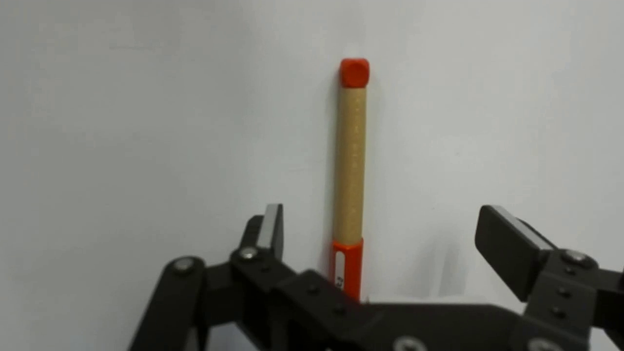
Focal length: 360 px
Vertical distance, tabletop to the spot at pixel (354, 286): 1.7 cm
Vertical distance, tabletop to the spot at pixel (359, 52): 0.0 cm
